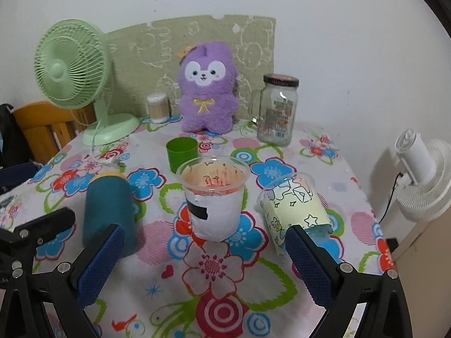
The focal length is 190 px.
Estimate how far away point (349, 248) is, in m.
0.179
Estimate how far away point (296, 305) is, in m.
0.139
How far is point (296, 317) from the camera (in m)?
0.129
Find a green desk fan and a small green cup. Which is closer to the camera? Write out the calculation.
Green desk fan: at (71, 57), depth ≈ 25.7 cm
Small green cup: at (180, 153), depth ≈ 29.0 cm
Depths: 25.7 < 29.0
Closer: green desk fan
